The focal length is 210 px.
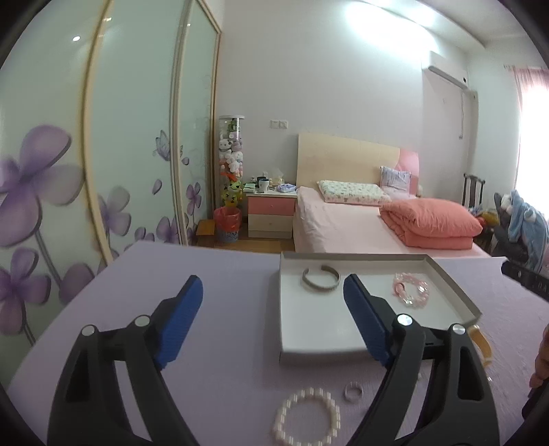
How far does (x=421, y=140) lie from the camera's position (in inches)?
78.35

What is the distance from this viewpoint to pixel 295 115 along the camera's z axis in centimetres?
197.8

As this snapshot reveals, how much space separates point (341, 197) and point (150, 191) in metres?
1.480

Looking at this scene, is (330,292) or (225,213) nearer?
(330,292)

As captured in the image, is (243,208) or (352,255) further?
(243,208)

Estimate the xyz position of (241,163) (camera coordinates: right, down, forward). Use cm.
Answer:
(-31.9, -59.7, 202.6)

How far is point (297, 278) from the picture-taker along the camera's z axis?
35.3 cm

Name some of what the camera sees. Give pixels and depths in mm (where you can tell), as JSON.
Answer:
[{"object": "grey tray", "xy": [456, 292]}, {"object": "white bead bracelet", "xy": [307, 415]}, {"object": "small ring", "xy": [353, 392]}, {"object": "silver cuff", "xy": [320, 282], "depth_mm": 343}]

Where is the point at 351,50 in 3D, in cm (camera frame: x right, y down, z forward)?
(87.8, -195.1, 164.1)

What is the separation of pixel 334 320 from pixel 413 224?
43.44 inches

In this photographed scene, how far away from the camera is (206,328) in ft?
0.793

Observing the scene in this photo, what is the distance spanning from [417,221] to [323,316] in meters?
1.094

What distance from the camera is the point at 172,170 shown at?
1298 mm

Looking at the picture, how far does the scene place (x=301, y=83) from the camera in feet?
6.046

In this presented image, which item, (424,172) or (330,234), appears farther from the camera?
(424,172)

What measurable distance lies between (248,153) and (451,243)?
202.5 centimetres

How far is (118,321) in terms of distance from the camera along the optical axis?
0.715 ft

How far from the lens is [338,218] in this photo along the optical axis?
1470mm
